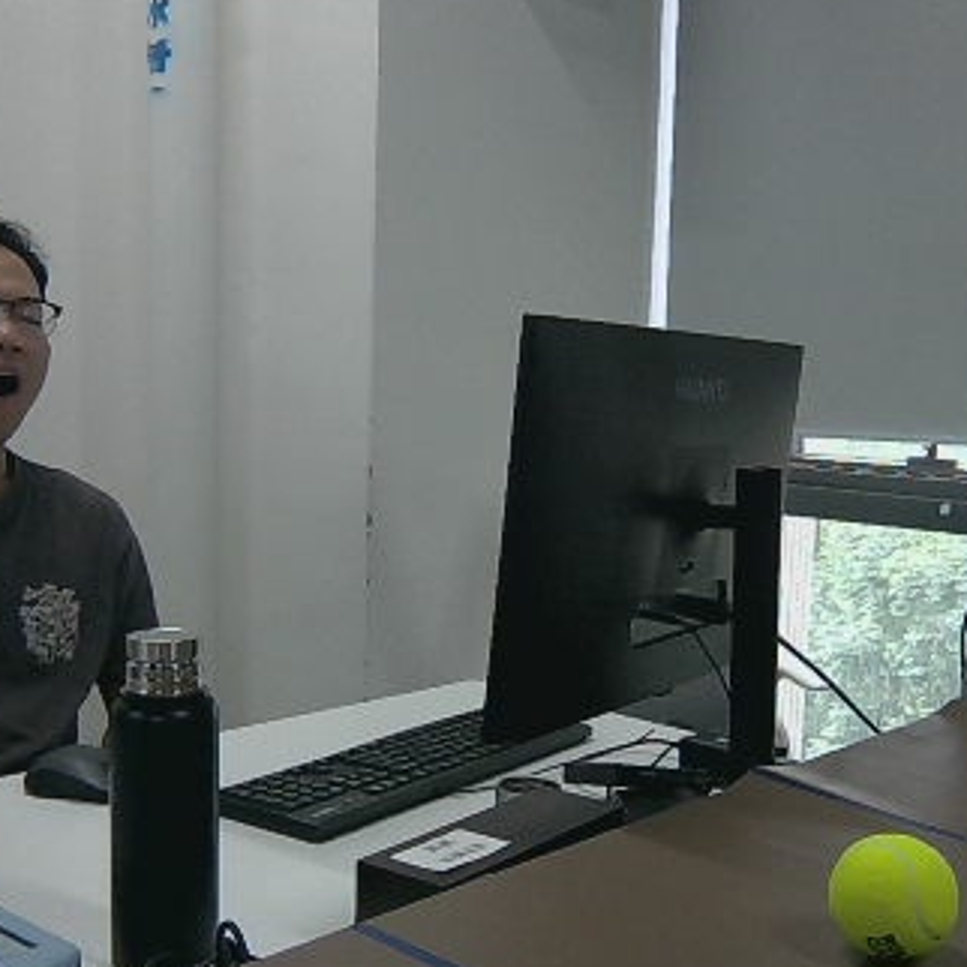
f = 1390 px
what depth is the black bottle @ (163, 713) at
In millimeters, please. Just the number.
911
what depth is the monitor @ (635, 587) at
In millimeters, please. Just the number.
1159
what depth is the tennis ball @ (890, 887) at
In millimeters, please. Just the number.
736
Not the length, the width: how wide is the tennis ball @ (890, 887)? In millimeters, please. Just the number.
66
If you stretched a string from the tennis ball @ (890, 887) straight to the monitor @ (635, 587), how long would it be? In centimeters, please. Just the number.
46.4
